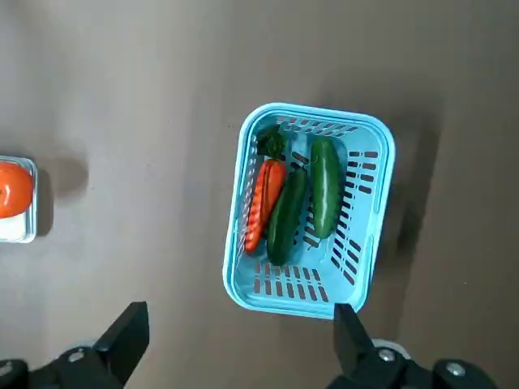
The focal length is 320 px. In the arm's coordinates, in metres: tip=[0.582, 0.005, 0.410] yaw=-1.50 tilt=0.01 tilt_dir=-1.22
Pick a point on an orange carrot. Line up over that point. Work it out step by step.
Orange carrot: pixel (264, 202)
Spot straight below the gripper: (254, 203)
Gap right in the image ≈ 0.016 m
Gap up in the image ≈ 0.003 m
Image right, in the arm's axes = (cos(yaw), sin(yaw)) = (cos(-1.50), sin(-1.50)) = (0.071, -0.997)
Image up, in the arm's axes = (-sin(yaw), cos(yaw)) = (0.997, 0.071)
Move = gap right × image right + gap up × image up = 0.016 × (0.071, -0.997) + 0.003 × (0.997, 0.071) = (0.004, -0.016) m
Goal = tip + move = (0.582, 0.005) + (0.004, -0.016) = (0.586, -0.011) m
Distance to move = √(0.004² + (-0.016)²) = 0.016 m
Already lined up (within 0.02 m)? 0.016 < 0.02, so yes
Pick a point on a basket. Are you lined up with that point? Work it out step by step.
Basket: pixel (312, 207)
Spot straight below the gripper: (254, 203)
Gap right in the image ≈ 0.100 m
Gap up in the image ≈ -0.010 m
Image right, in the arm's axes = (cos(yaw), sin(yaw)) = (cos(-1.50), sin(-1.50)) = (0.071, -0.997)
Image up, in the arm's axes = (-sin(yaw), cos(yaw)) = (0.997, 0.071)
Move = gap right × image right + gap up × image up = 0.100 × (0.071, -0.997) + (-0.010) × (0.997, 0.071) = (-0.003, -0.100) m
Goal = tip + move = (0.582, 0.005) + (-0.003, -0.100) = (0.579, -0.095) m
Distance to move = √((-0.003)² + (-0.100)²) = 0.100 m
Lined up (within 0.02 m)? 0.100 ≥ 0.02, so no
